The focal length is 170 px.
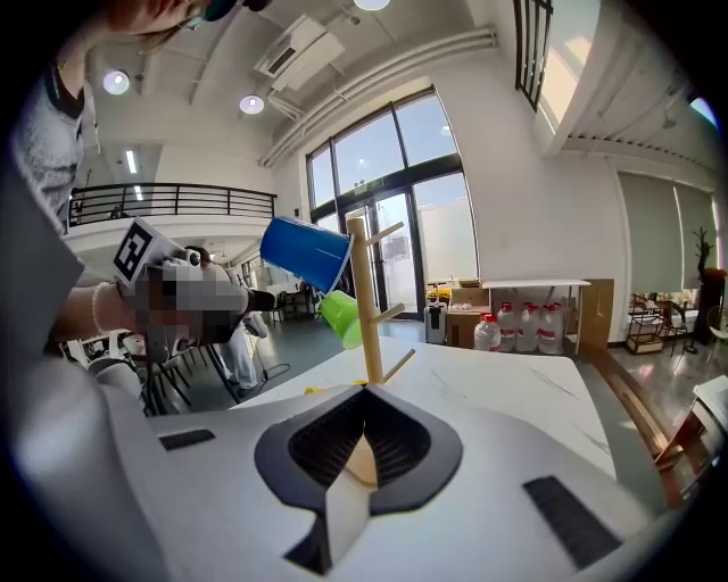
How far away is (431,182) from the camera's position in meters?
2.48

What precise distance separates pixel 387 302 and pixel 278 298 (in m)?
2.57

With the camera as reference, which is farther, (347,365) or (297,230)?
(347,365)

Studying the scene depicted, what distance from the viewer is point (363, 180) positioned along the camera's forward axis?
3.09 m

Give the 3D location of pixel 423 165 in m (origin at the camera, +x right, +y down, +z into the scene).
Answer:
(0.959, -2.160, 2.402)

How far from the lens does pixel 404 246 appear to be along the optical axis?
2952mm

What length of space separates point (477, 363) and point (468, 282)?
1913mm

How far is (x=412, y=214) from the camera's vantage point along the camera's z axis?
2716 millimetres

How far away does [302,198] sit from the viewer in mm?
3739

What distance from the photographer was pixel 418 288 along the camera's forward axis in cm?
292.4

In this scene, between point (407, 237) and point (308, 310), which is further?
point (308, 310)

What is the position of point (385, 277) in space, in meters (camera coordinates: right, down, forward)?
(0.359, -0.312, 3.284)

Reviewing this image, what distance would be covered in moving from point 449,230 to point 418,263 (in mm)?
751

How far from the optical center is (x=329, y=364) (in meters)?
0.53

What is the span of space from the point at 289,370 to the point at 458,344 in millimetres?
2050

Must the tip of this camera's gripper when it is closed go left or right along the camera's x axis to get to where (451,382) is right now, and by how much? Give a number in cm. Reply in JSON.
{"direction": "right", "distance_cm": 20.7}

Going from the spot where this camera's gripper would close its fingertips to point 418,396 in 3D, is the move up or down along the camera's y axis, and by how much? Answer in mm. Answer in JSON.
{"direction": "down", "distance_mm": 171}

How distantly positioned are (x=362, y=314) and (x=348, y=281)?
137.48 inches

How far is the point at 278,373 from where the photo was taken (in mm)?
1876

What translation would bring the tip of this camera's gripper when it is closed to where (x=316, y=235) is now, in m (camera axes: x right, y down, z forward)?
(-0.037, -0.105, 0.039)

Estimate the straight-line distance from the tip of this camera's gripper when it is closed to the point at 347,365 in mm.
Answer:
439

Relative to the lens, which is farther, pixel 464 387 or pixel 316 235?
pixel 464 387

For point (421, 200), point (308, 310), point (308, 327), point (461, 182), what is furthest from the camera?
point (308, 310)

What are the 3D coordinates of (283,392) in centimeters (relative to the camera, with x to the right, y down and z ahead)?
(-21.5, 25.7, 38.6)

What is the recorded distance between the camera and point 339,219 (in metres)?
3.53

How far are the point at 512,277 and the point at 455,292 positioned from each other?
841 millimetres

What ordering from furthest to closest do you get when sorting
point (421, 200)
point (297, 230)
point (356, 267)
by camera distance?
point (421, 200) > point (356, 267) > point (297, 230)
